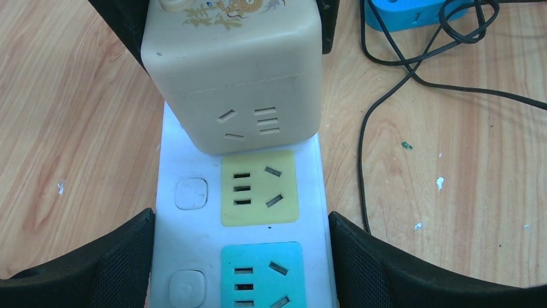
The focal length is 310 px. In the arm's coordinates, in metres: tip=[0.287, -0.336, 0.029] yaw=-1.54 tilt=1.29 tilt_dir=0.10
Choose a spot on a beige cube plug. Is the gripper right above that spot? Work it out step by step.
Beige cube plug: pixel (231, 50)
Where the gripper would land: (245, 215)
Offset right in the image ≈ 0.011 m, ignoring height (the point only appears left of the landing spot because of the viewpoint)
Offset up in the image ≈ 0.025 m
Image right, in the arm's axes = (cos(yaw), sin(yaw)) = (cos(-1.54), sin(-1.54)) = (0.031, -1.000)
Image up, in the arm's axes = (-sin(yaw), cos(yaw)) = (1.000, 0.031)
Move = offset right × image right + offset up × image up = 0.011 × (0.031, -1.000) + 0.025 × (1.000, 0.031) = (0.025, -0.010) m
Goal = tip + move = (0.287, -0.336) + (0.025, -0.010) = (0.312, -0.346) m
Length of the move = √(0.025² + (-0.010)²) = 0.027 m
Lined up (within 0.02 m)? 0.027 ≥ 0.02, so no
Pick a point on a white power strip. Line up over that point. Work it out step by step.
White power strip: pixel (242, 278)
Where the gripper would land: (245, 215)
Offset right in the image ≈ 0.002 m
Offset up in the image ≈ -0.030 m
Image right, in the arm's axes = (cos(yaw), sin(yaw)) = (cos(-1.54), sin(-1.54)) = (0.031, -1.000)
Image up, in the arm's axes = (-sin(yaw), cos(yaw)) = (1.000, 0.031)
Move = offset right × image right + offset up × image up = 0.002 × (0.031, -1.000) + (-0.030) × (1.000, 0.031) = (-0.030, -0.003) m
Goal = tip + move = (0.287, -0.336) + (-0.030, -0.003) = (0.257, -0.339) m
Length of the move = √((-0.030)² + (-0.003)²) = 0.030 m
Lined up already (within 0.02 m)? 0.030 ≥ 0.02, so no
